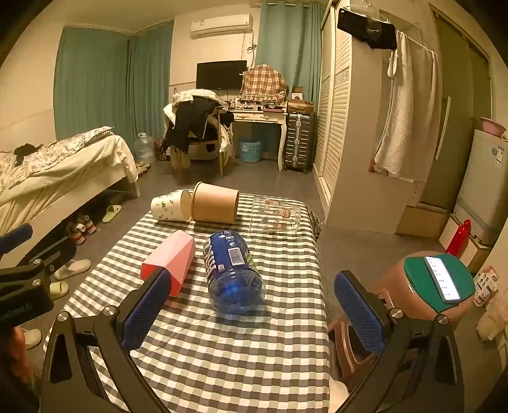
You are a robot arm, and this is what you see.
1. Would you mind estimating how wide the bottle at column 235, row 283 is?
Roughly 6.3 centimetres
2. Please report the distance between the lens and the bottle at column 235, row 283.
Roughly 21.6 centimetres
